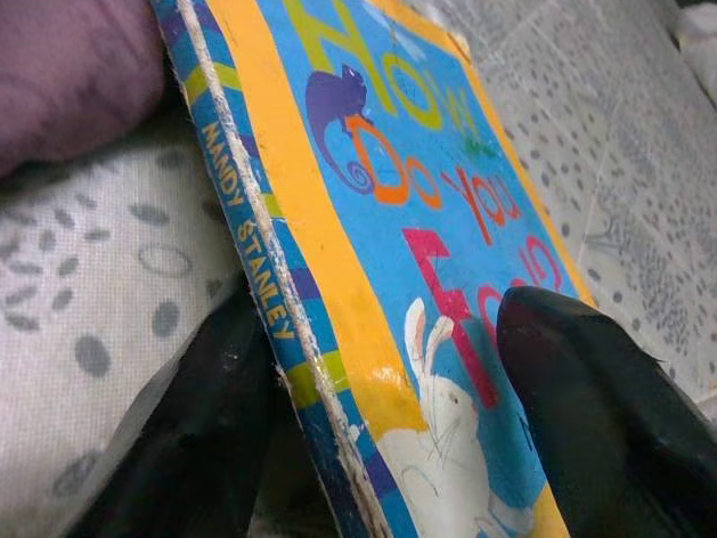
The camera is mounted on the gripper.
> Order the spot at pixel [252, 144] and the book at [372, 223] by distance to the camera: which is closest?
The closer one is the spot at pixel [252, 144].
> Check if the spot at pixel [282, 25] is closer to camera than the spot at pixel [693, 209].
Yes.
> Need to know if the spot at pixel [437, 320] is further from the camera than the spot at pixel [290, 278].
Yes.
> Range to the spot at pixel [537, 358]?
87 millimetres.
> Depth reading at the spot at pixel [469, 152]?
Estimated at 166 millimetres.
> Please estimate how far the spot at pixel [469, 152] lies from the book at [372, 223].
79 millimetres or so.
